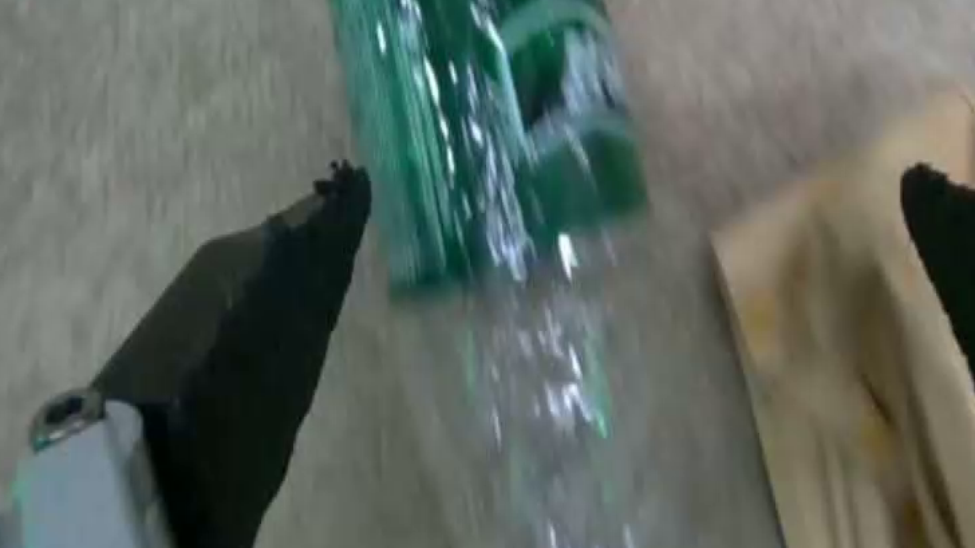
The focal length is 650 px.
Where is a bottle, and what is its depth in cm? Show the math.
Pixel: (496, 140)
Edge pixels: (374, 182), (633, 138)
Size in the image = sqrt((633 - 374)^2 + (182 - 138)^2) = 263 px
Real size ≈ 5.1 cm
Depth = focal length * real size / size in the image = 650 * 5.1 / 263 = 12.6 cm
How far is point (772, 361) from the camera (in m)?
0.163
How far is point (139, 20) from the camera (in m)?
0.162
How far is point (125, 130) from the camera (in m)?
0.158
